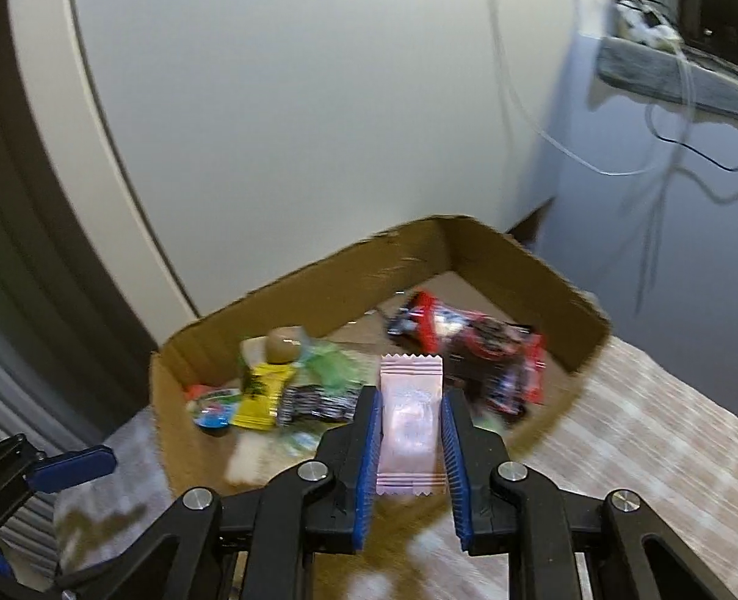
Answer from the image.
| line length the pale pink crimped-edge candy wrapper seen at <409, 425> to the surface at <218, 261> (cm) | 22 |
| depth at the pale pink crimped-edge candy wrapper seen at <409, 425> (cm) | 12 |
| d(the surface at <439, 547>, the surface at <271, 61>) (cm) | 33 |
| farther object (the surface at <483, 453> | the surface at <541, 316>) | surface at <541, 316> |
